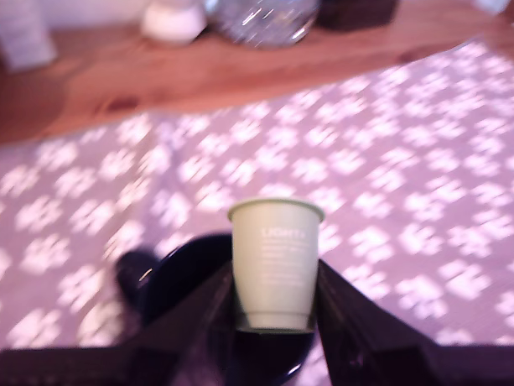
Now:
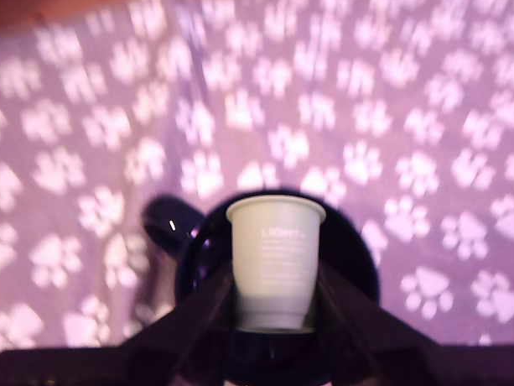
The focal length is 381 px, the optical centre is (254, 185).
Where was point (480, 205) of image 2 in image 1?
[429, 266]
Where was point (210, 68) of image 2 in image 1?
[188, 167]
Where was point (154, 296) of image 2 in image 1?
hidden
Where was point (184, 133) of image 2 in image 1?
[163, 216]
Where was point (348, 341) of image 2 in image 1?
on the gripper
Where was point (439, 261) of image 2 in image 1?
hidden
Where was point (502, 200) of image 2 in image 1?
[449, 261]
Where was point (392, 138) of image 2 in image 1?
[346, 213]
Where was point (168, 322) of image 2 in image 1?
on the gripper
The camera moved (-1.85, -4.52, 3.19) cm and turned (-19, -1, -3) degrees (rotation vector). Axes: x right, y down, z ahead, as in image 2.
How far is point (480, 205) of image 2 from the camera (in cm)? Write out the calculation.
Match in image 1: (429, 266)
Lens distortion: small
Without the rotation = (429, 266) rotated by (19, 1, 3) degrees = (433, 148)
Shift in y = 148 − 205 = -57 px
Pixels from centre = 148 − 185 = -37 px
Depth = (focal length × move down − pixels from centre × move ahead) / shift = (381 × (-4.52) − (-37) × 3.19) / (-57) = (-1722.12 − (-118.03)) / (-57) = -1604.09 / (-57) = 28.1 cm
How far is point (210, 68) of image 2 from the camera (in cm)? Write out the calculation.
Match in image 1: (188, 167)
Lens distortion: small
Without the rotation = (188, 167) rotated by (19, 1, 3) degrees = (195, 30)
Shift in y = 30 − 68 = -38 px
Pixels from centre = 30 − 185 = -155 px
Depth = (focal length × move down − pixels from centre × move ahead) / shift = (381 × (-4.52) − (-155) × 3.19) / (-38) = (-1722.12 − (-494.45)) / (-38) = -1227.67 / (-38) = 32.3 cm
